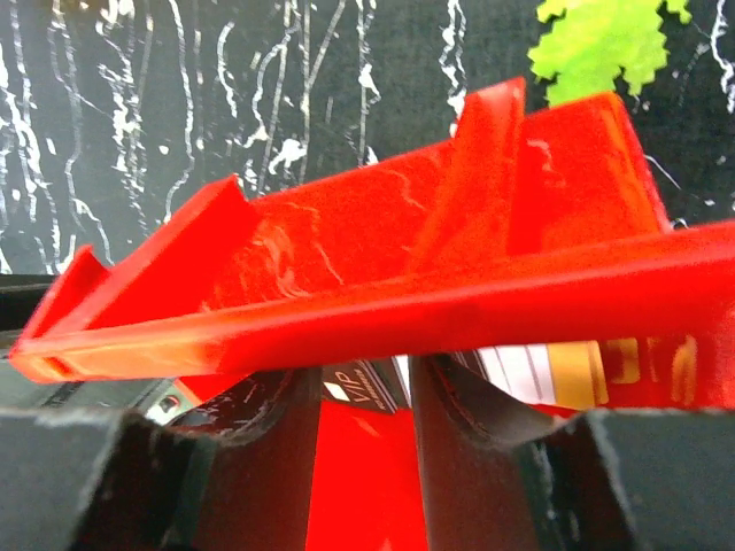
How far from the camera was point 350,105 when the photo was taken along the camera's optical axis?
0.603ft

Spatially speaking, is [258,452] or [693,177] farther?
[693,177]

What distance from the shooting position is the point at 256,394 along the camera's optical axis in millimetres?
90

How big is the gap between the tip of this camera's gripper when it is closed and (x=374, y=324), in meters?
0.089

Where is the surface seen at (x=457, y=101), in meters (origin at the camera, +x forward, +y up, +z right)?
(0.165, 0.066, 0.031)

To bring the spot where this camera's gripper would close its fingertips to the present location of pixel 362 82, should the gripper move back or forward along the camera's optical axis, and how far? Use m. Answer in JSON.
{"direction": "forward", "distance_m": 0.030}

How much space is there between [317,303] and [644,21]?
0.139 metres

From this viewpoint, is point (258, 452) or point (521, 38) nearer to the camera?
point (258, 452)

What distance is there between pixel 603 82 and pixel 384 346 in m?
0.129

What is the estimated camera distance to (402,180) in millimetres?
115

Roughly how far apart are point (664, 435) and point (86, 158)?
0.314 m

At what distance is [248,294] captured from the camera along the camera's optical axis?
0.114m

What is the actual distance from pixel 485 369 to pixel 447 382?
69mm

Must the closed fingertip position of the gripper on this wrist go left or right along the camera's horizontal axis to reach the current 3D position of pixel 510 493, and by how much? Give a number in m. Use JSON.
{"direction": "right", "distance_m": 0.018}

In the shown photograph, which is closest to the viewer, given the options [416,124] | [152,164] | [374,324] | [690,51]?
[374,324]

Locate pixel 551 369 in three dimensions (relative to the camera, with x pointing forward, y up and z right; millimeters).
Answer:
(148, -29, 59)

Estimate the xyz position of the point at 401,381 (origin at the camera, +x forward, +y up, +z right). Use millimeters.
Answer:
(176, -40, 11)

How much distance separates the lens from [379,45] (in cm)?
17.3

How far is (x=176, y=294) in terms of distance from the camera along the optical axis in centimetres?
11.6

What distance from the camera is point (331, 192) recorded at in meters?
0.129

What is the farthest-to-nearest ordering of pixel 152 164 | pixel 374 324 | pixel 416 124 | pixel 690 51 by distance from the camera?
pixel 152 164 → pixel 416 124 → pixel 690 51 → pixel 374 324

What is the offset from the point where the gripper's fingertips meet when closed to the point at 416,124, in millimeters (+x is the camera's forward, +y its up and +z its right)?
(24, 80, 19)

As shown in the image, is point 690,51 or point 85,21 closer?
point 690,51

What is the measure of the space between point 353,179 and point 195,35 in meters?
0.145

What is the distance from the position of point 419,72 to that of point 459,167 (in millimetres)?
107

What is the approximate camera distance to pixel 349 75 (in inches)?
7.13

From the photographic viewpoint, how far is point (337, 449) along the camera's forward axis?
185mm
